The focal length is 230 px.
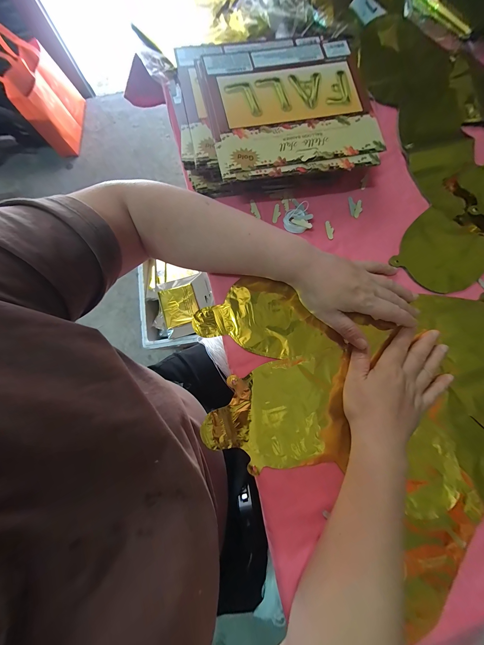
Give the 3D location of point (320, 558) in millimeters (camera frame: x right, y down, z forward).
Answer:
(73, 219, 211)

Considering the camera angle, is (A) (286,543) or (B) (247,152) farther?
(B) (247,152)

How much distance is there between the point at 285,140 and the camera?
26.8 cm

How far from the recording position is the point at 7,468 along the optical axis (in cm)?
12.5

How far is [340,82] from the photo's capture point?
281mm

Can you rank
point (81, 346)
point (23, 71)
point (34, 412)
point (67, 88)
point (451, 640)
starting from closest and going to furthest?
point (34, 412) → point (81, 346) → point (451, 640) → point (23, 71) → point (67, 88)

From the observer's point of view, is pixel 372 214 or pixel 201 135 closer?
pixel 201 135

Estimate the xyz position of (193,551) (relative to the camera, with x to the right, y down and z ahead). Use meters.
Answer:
(-0.037, 0.177, 0.176)

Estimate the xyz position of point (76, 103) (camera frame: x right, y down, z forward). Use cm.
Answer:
(-91.2, -120.2, 125.2)

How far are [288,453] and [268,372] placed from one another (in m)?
0.09

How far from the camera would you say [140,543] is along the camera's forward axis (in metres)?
0.17

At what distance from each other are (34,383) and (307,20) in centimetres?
54.5

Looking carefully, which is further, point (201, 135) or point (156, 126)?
point (156, 126)

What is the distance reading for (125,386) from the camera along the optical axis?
0.18 metres

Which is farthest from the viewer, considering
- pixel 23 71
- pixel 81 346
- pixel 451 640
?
pixel 23 71

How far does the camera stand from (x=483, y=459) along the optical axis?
0.846 feet

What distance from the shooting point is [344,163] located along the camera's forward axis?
0.898 ft

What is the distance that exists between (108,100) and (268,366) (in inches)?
71.09

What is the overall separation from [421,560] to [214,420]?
0.835ft

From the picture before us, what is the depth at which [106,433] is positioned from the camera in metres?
0.16

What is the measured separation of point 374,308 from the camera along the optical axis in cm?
25.6

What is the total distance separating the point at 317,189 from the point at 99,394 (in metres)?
0.35

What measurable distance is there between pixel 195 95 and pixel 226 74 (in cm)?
4.9
